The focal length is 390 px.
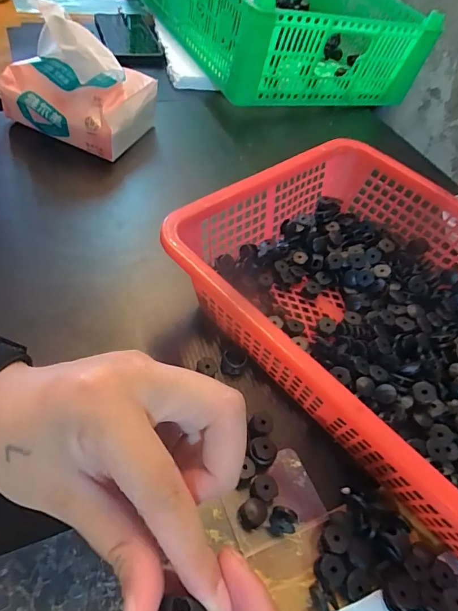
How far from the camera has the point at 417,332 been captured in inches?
11.74

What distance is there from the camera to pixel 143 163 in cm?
41.3

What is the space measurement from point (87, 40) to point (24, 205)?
16.1cm

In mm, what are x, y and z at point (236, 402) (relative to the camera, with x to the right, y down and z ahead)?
(2, 36, 147)

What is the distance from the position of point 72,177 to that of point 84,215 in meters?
0.065

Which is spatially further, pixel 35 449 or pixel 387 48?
pixel 387 48

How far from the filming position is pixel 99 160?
394mm

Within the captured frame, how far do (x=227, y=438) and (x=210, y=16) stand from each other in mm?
554

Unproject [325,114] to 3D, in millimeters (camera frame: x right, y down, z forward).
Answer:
(127, -260, 553)

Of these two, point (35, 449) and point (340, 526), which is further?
point (340, 526)

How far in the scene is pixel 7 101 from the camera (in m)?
0.383

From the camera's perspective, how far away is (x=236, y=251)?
0.313m

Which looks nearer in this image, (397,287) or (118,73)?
(397,287)

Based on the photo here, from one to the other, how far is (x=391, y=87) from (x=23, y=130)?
49.6 cm

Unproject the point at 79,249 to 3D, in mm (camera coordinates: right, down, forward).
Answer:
(-125, -47, 314)

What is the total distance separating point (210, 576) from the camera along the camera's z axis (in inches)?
5.17

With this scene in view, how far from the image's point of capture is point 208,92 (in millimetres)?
527

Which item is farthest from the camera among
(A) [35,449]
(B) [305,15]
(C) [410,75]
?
(C) [410,75]

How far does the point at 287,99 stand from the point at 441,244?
303 millimetres

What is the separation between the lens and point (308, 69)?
0.501 metres

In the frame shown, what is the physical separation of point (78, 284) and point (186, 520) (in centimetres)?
21.3

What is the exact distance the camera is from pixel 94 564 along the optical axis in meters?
0.191

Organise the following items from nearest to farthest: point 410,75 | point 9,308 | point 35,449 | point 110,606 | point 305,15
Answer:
point 35,449
point 110,606
point 9,308
point 305,15
point 410,75
